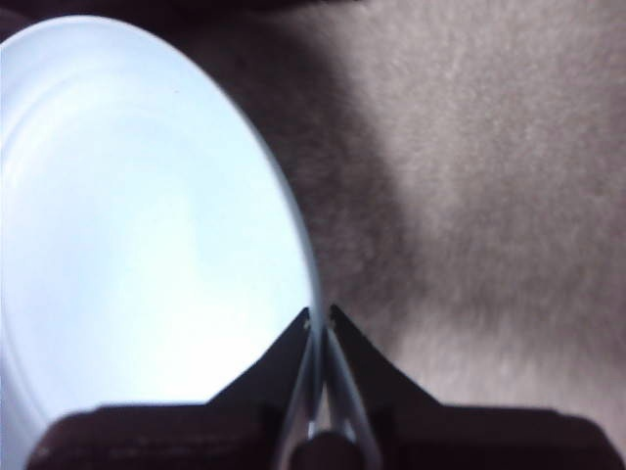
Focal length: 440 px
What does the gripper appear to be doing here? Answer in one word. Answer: Grasping
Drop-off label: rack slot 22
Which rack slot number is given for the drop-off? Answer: The drop-off is rack slot 22.
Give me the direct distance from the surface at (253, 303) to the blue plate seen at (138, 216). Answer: approximately 2.5 inches
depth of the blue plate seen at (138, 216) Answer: approximately 7.0 inches
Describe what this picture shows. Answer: A pale, bluish-white plate fills the left side of the view, tilted on edge, with its rim at the tips of a dark gripper. Behind it is a blurry, brownish-grey surface with a dark shadow beside the plate.
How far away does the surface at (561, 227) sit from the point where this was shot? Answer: approximately 5.0 inches
